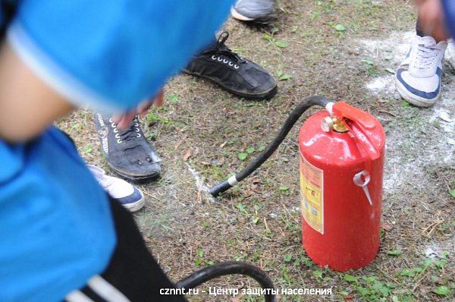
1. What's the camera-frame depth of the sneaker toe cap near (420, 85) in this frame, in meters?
1.817
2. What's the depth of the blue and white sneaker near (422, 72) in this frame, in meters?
1.835
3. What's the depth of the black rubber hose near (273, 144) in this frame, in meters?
1.570
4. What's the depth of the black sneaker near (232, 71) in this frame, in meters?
1.906
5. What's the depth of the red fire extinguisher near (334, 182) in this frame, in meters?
1.421
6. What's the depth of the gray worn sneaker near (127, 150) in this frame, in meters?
1.748
